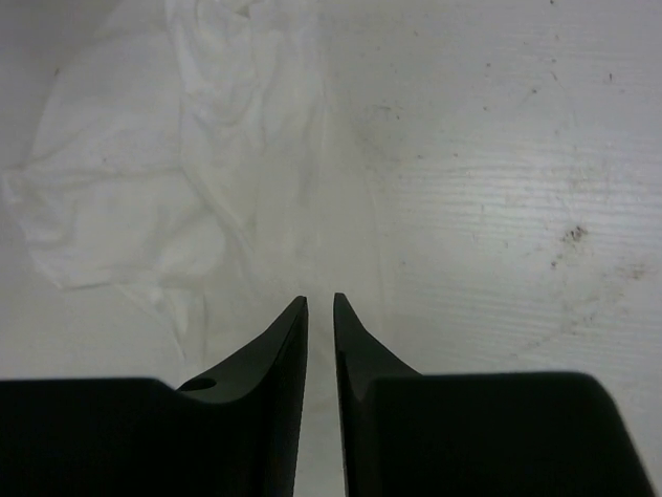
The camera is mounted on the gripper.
lens-to-point <211, 393> distance: 3 inches
camera range to point <71, 231>: 10 inches
point <71, 231>–point <16, 153> distance: 3 inches
closer to camera (point <111, 341> vs point <454, 381>): point <454, 381>
point <438, 337> / point <111, 341> distance: 8 inches
further back: point <16, 153> or point <438, 337>: point <16, 153>
3D distance between point <454, 381> and point <325, 386>: 8 inches
camera-to-point <325, 386> distance: 9 inches
